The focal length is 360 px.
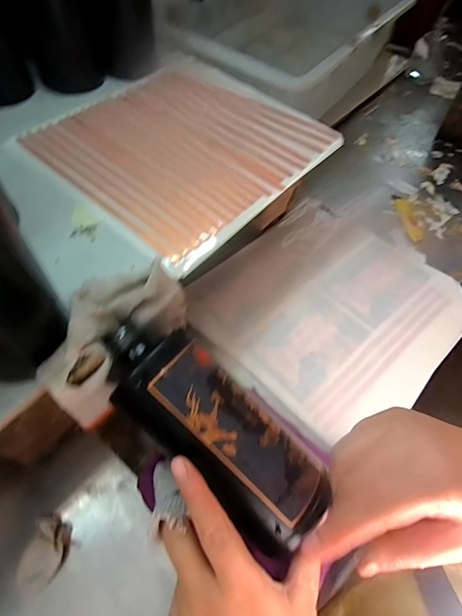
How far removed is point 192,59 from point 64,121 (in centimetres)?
21.7

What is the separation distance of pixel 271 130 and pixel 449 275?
1.021 feet

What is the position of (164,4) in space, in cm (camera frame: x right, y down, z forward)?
(-11.6, -53.1, 63.1)

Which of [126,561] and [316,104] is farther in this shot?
[316,104]

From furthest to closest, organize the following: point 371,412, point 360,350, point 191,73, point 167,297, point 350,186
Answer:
1. point 350,186
2. point 191,73
3. point 360,350
4. point 371,412
5. point 167,297

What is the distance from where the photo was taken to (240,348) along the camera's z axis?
42.8 centimetres

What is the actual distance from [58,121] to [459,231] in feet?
1.91

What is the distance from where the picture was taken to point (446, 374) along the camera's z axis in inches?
39.30

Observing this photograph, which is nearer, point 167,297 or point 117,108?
point 167,297

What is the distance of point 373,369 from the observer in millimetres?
419

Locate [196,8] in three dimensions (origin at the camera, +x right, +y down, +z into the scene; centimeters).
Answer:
(-6.8, -58.0, 69.9)

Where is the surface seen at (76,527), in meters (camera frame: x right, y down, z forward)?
(-0.138, 0.196, 0.322)

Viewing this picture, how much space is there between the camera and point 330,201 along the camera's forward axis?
0.59 meters

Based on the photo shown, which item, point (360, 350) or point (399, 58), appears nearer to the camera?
point (360, 350)

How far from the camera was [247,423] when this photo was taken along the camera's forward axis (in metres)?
0.26

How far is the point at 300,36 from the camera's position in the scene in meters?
0.79

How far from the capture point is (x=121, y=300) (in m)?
0.29

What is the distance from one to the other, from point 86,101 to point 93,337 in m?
0.35

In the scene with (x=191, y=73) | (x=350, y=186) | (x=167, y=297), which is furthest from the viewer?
(x=350, y=186)

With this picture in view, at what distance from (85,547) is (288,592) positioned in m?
0.18

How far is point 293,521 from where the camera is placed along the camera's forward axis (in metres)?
0.25

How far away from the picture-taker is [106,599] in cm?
29.7

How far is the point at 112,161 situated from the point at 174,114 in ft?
0.38
